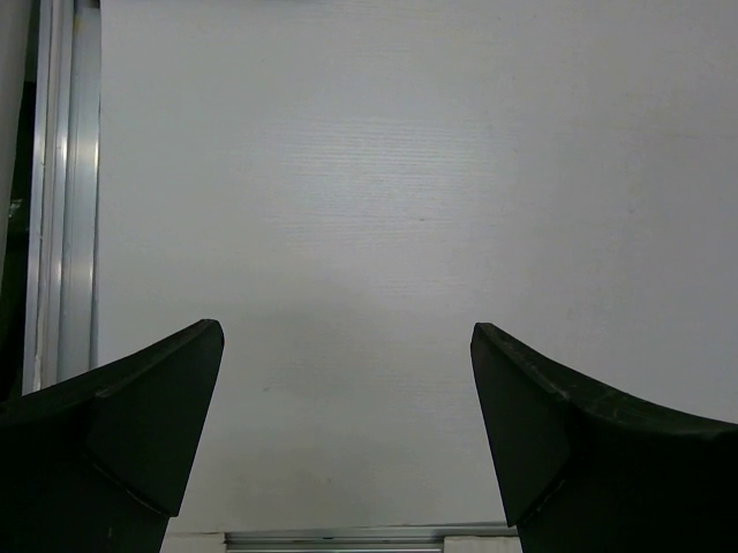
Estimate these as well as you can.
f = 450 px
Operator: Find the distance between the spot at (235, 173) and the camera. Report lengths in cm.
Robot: 42.6 cm.
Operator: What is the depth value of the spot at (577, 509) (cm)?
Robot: 7.8 cm.
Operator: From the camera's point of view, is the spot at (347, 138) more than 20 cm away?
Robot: Yes.
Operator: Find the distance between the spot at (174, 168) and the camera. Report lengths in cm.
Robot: 42.3 cm.
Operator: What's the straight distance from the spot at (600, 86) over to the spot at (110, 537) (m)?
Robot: 0.526 m.
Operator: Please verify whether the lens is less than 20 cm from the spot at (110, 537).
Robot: Yes.
